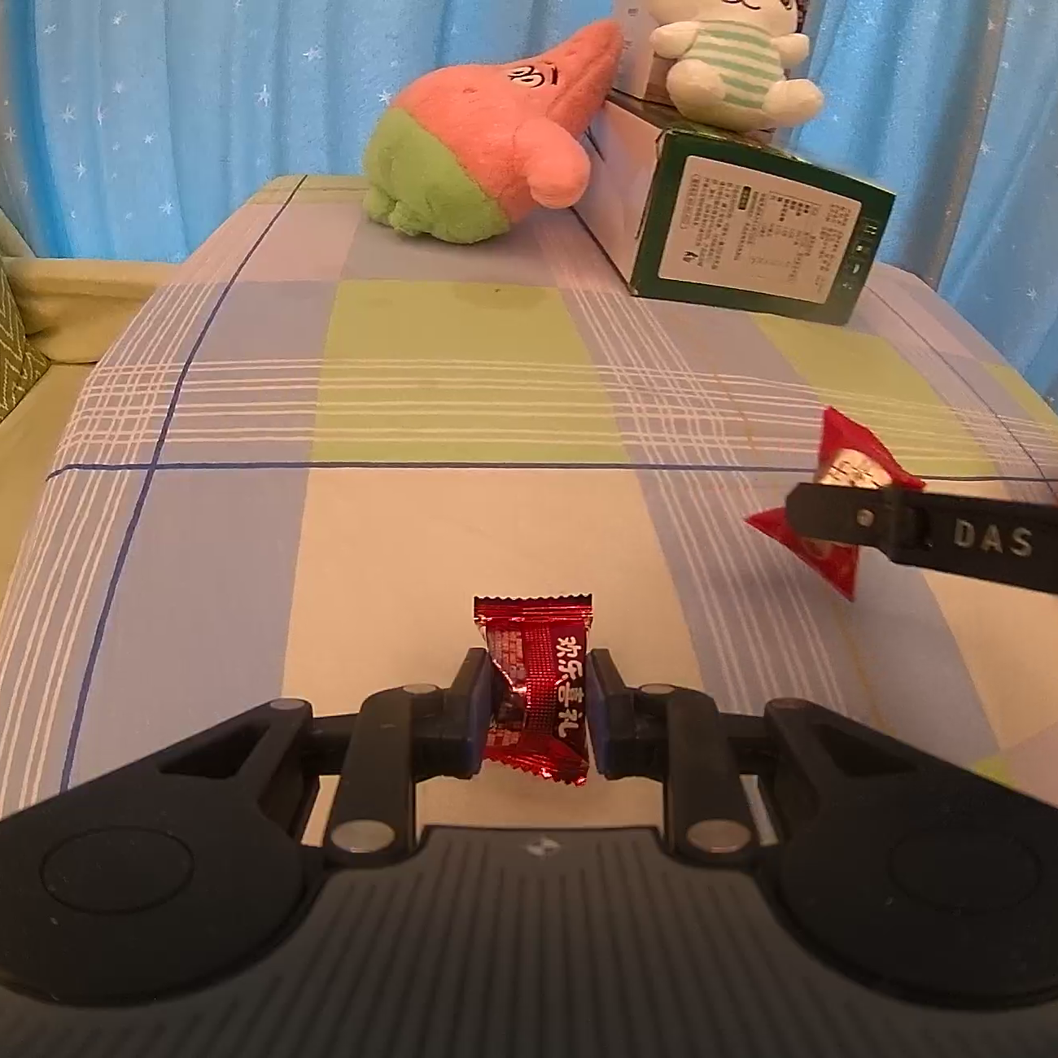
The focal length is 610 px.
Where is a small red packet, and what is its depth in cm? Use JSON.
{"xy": [532, 637], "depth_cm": 15.8}
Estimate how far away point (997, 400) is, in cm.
43.9
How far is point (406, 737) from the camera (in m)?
0.084
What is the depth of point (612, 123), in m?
0.418
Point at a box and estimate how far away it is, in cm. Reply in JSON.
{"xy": [704, 215], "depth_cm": 37.0}
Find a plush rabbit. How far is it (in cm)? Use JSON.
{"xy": [736, 49], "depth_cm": 30.9}
